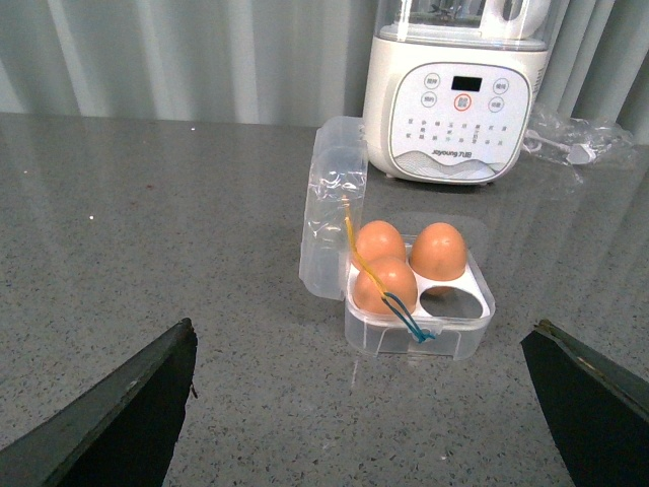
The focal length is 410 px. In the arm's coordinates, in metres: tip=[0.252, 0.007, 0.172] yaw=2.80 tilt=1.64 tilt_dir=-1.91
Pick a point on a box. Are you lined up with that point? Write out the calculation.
Box: at (415, 340)
Where the gripper would land, going straight down: below the image
Gap right in the image ~ 0.055 m
Gap up in the image ~ 0.132 m
Image right, in the arm's axes = (cos(yaw), sin(yaw)) = (cos(2.80), sin(2.80)) = (-0.942, 0.335)
Image up, in the arm's axes = (-sin(yaw), cos(yaw)) = (-0.335, -0.942)
Move = gap right * image right + gap up * image up = 0.055 * (-0.942, 0.335) + 0.132 * (-0.335, -0.942) = (-0.096, -0.106) m
New position = tip + move = (0.252, 0.007) + (-0.096, -0.106) = (0.156, -0.099) m
Distance to move = sqrt((-0.096)**2 + (-0.106)**2) = 0.143 m
Lined up (within 0.02 m)? 0.143 >= 0.02, so no
